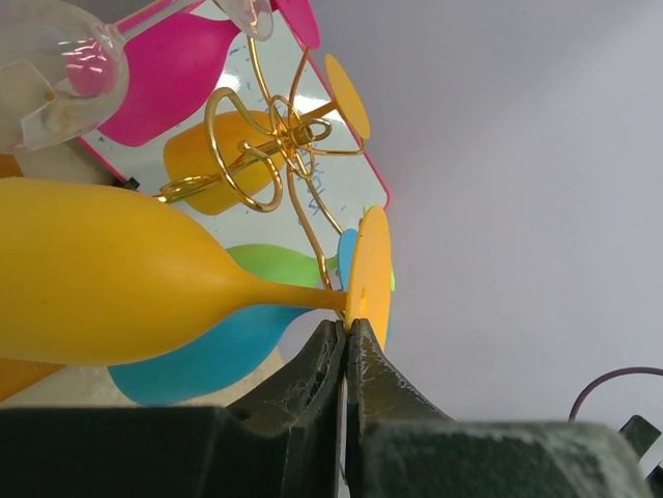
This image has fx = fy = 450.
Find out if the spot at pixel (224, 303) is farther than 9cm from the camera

Yep

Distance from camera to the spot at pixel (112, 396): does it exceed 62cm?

Nope

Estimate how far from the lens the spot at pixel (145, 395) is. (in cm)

The spot at pixel (145, 395) lies at roughly 29.5cm from the camera.

